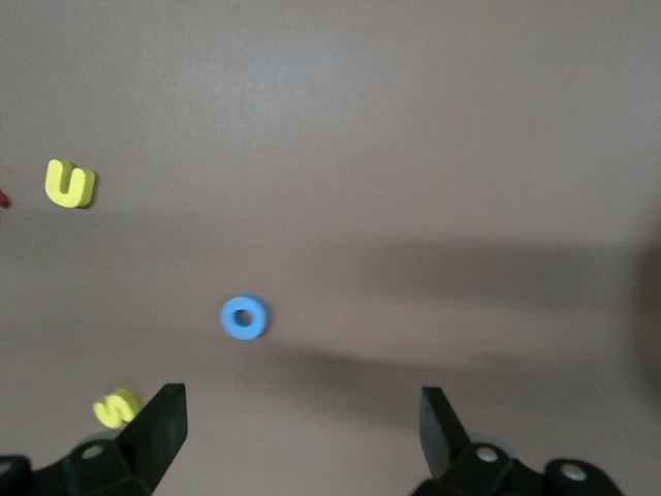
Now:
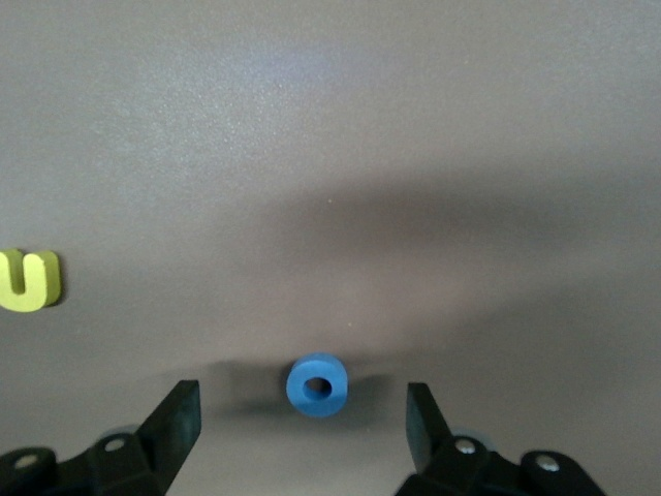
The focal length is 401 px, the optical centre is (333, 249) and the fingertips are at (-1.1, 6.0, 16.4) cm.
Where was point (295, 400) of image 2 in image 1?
[224, 321]
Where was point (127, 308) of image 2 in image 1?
[132, 224]
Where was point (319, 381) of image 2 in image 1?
[245, 313]
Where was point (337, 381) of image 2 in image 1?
[258, 318]
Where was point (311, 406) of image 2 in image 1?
[233, 329]
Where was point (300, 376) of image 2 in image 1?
[232, 306]
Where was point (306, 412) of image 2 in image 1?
[228, 332]
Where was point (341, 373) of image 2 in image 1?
[263, 313]
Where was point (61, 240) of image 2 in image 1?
[101, 164]
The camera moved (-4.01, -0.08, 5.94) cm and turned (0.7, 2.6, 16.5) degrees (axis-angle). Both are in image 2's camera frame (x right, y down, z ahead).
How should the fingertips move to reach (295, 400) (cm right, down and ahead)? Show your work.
Same point in image 1: (224, 321)
Lens distortion: small
With the camera's turn undone = (224, 321) rotated by (-0.7, -2.6, -16.5) degrees = (230, 358)
Parallax in x = 230 - 295 = -65 px
Pixels from centre = 230 - 333 = -103 px
Depth = (focal length * move right - pixels from centre * move ahead) / parallax = (401 * (-4.01) - (-103) * 5.94) / (-65) = (-1608.01 - (-611.82)) / (-65) = -996.19 / (-65) = 15.3 cm
Right of the camera = (x - centre x) * depth / focal length = (295 - 333) * 15.3 / 401 = -1.4 cm
Down from the camera = (y - centre y) * depth / focal length = (400 - 249) * 15.3 / 401 = 5.8 cm
From the fingertips = (right, down, depth) - fingertips = (-1.4, 5.8, 15.3) - (-1.1, 6.0, 16.4) = (-0.3, -0.2, -1.1) cm
Would closing now pinch that exact spot? yes
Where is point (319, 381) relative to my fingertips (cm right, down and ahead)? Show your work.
Same point in image 1: (245, 313)
Lens distortion: small
With the camera's turn undone = (245, 313) rotated by (-0.7, -2.6, -16.5) degrees = (249, 344)
Parallax in x = 249 - 319 = -70 px
Pixels from centre = 249 - 333 = -84 px
Depth = (focal length * move right - pixels from centre * move ahead) / parallax = (401 * (-4.01) - (-84) * 5.94) / (-70) = (-1608.01 - (-498.96)) / (-70) = -1109.05 / (-70) = 15.8 cm
Right of the camera = (x - centre x) * depth / focal length = (319 - 333) * 15.8 / 401 = -0.6 cm
Down from the camera = (y - centre y) * depth / focal length = (381 - 249) * 15.8 / 401 = 5.2 cm
From the fingertips = (right, down, depth) - fingertips = (-0.6, 5.2, 15.8) - (-1.1, 6.0, 16.4) = (0.5, -0.8, -0.6) cm
Would closing now pinch that exact spot? yes
